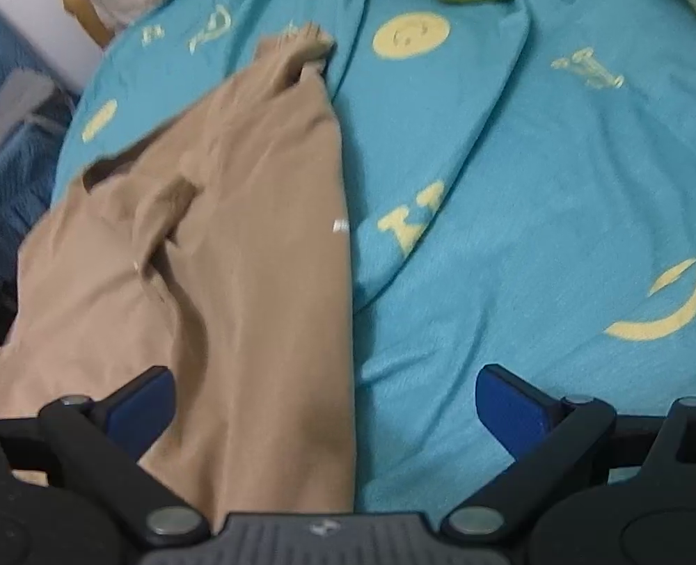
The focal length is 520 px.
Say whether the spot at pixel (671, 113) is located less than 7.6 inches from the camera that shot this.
no
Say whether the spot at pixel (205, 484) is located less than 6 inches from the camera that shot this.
no
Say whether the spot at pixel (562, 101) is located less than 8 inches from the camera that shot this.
no
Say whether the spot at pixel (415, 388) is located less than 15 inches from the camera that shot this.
yes
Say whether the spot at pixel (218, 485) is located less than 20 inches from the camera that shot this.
yes
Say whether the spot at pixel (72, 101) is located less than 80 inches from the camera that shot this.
yes
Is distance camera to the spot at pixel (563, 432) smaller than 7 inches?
yes
